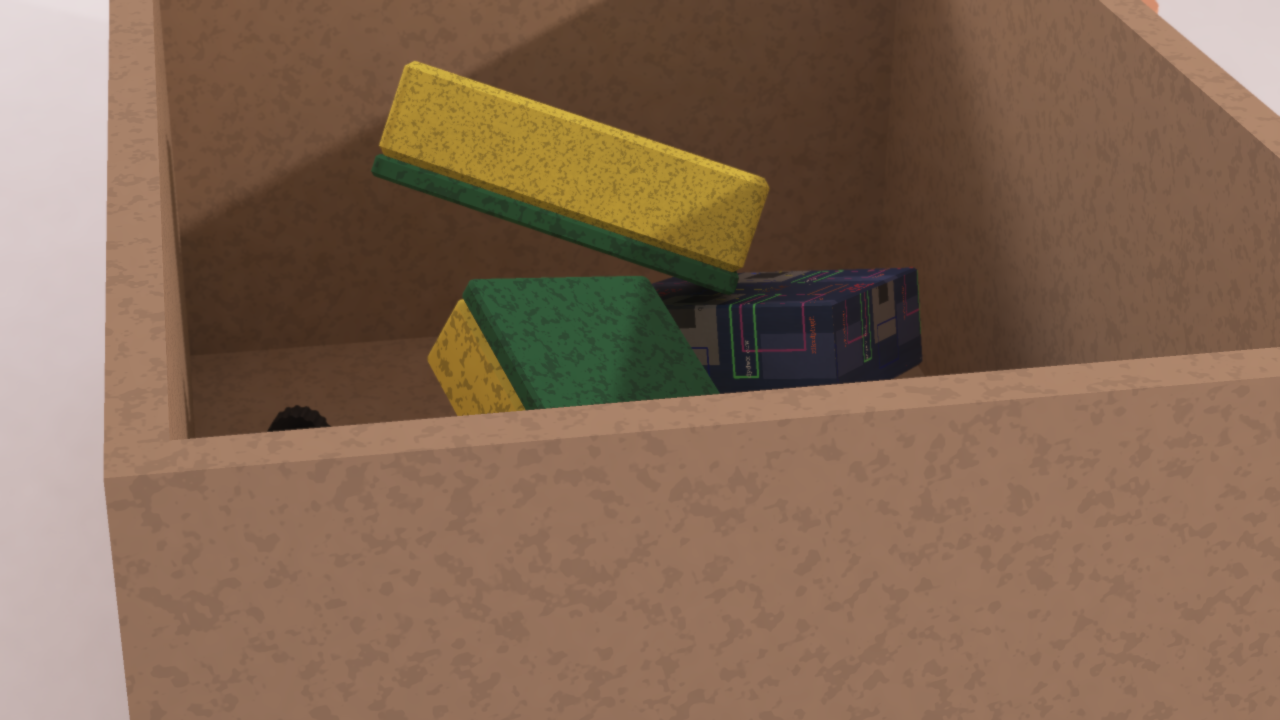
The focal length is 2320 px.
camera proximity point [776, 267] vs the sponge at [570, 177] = sponge at [570, 177]
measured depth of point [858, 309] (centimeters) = 62.1
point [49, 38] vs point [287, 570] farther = point [49, 38]
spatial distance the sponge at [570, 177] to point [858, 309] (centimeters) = 8.5
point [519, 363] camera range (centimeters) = 54.5
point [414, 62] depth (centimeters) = 60.6
